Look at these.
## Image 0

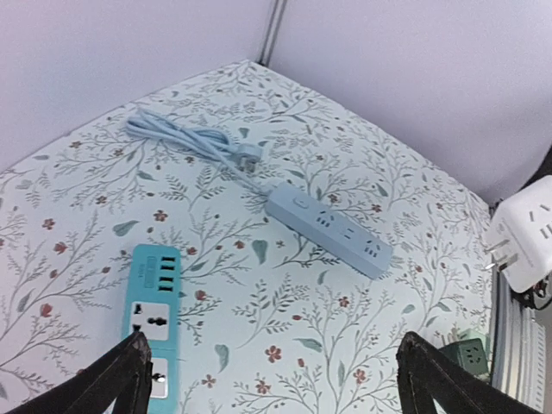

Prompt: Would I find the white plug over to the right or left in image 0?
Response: Right

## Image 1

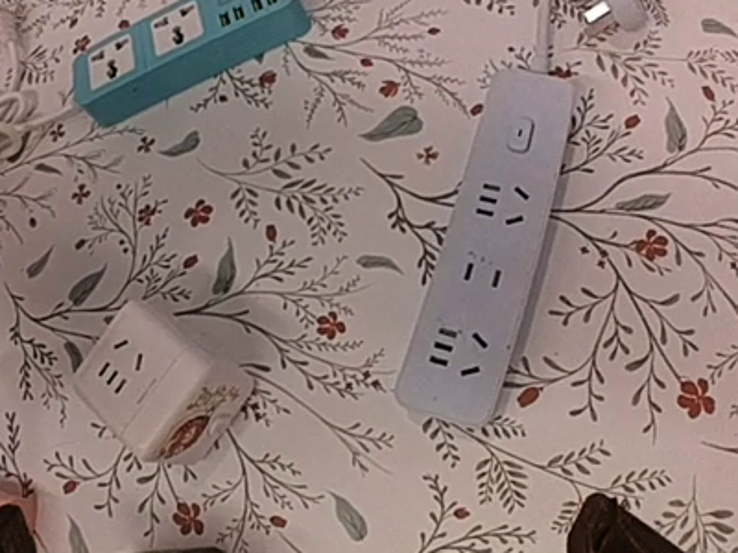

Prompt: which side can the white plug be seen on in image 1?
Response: Left

